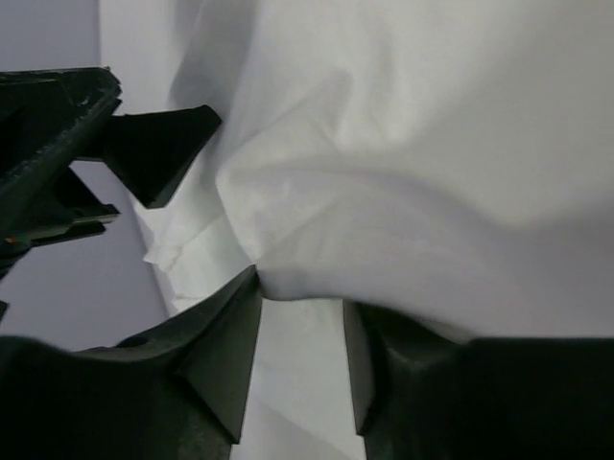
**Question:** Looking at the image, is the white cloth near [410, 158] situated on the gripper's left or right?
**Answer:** right

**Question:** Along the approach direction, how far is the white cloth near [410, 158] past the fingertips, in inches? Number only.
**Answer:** 0.3

